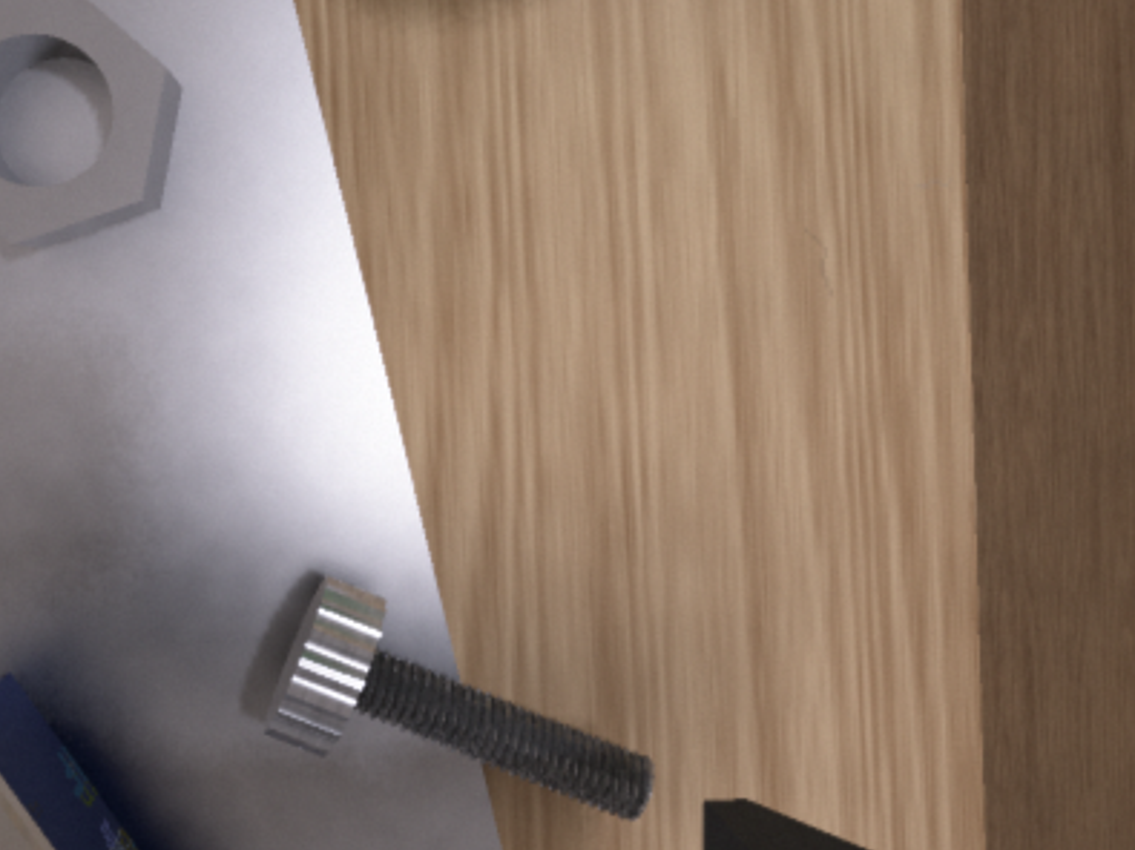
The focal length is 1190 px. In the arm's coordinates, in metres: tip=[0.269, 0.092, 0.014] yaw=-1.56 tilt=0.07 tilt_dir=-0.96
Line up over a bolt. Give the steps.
Bolt: pixel (435, 710)
Where the gripper would land: (345, 726)
Offset right in the image ≈ 0.013 m
Offset up in the image ≈ 0.008 m
Image right, in the arm's axes = (cos(yaw), sin(yaw)) = (cos(-1.56), sin(-1.56)) = (0.011, -1.000)
Image up, in the arm's axes = (-sin(yaw), cos(yaw)) = (1.000, 0.011)
Move = offset right · image right + offset up · image up = 0.013 · (0.011, -1.000) + 0.008 · (1.000, 0.011) = (0.008, -0.013) m
Goal = tip + move = (0.269, 0.092) + (0.008, -0.013) = (0.277, 0.079) m
Length of the move = √(0.008² + (-0.013)²) = 0.015 m
Lined up to begin with (within 0.02 m)? 0.015 < 0.02, so yes
